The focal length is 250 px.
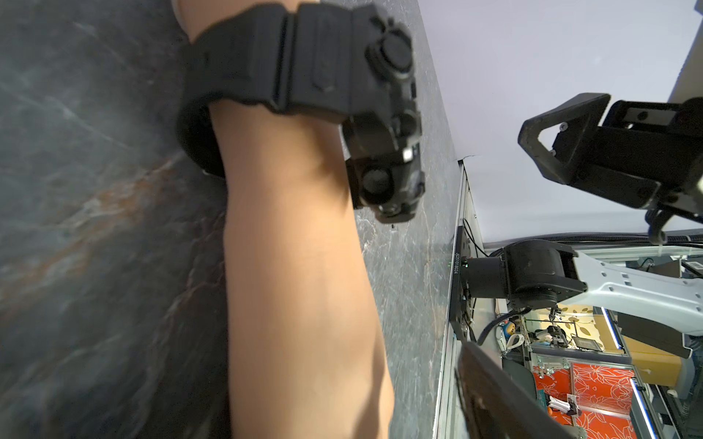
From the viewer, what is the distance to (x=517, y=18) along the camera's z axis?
0.44 metres

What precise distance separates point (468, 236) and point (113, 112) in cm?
53.8

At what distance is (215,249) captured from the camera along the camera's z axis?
0.304ft

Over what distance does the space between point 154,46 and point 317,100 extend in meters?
0.07

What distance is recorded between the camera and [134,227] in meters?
0.07

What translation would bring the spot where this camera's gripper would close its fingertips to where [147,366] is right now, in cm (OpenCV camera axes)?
(-6.1, -0.9, -2.3)

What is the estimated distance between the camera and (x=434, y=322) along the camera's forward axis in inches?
11.33

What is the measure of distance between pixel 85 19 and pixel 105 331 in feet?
0.27

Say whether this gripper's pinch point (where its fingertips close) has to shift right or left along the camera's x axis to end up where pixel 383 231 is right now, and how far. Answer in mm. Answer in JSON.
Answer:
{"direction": "right", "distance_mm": 24}

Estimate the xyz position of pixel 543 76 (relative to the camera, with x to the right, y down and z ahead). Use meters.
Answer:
(0.367, -0.255, 0.479)

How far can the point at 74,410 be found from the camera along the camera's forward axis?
6.0 cm

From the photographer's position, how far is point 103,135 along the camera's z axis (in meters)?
0.07

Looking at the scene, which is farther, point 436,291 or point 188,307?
point 436,291

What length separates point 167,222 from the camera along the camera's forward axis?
0.266ft

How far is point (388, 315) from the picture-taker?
198mm

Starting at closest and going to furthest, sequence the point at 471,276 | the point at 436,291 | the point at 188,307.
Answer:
the point at 188,307 < the point at 436,291 < the point at 471,276

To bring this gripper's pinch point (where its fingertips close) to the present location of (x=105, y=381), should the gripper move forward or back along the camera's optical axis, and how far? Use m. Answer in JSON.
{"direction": "back", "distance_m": 0.030}

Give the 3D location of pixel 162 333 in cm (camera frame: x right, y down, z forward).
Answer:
(-6.0, 3.4, 7.6)

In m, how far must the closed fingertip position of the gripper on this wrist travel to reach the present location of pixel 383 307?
0.10

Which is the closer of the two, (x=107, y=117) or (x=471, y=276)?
(x=107, y=117)

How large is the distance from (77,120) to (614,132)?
0.28m

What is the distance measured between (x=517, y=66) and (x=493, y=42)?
67mm

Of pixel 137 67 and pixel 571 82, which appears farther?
pixel 571 82

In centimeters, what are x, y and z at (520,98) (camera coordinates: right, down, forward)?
(34.6, -22.9, 51.2)

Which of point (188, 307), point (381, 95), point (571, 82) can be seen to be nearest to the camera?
point (381, 95)

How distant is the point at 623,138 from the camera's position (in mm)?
170

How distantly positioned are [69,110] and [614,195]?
276 millimetres
